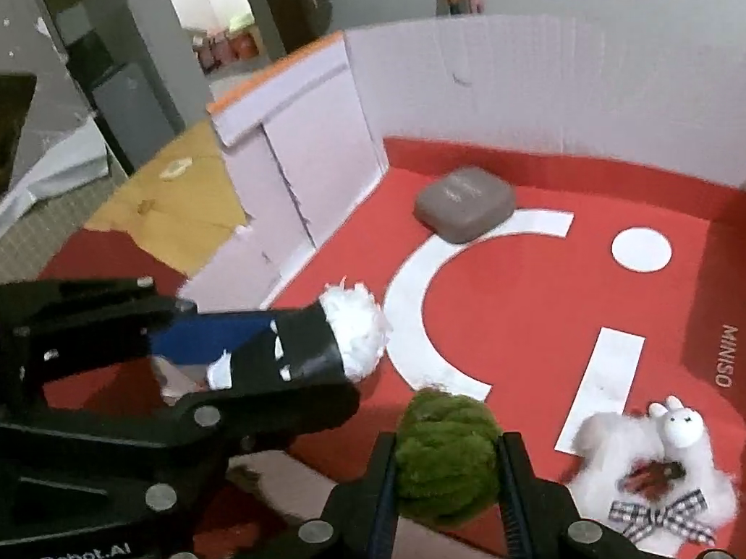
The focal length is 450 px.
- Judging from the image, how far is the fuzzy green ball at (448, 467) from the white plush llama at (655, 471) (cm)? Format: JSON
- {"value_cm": 7.4}
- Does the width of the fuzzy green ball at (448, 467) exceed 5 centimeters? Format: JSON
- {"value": false}
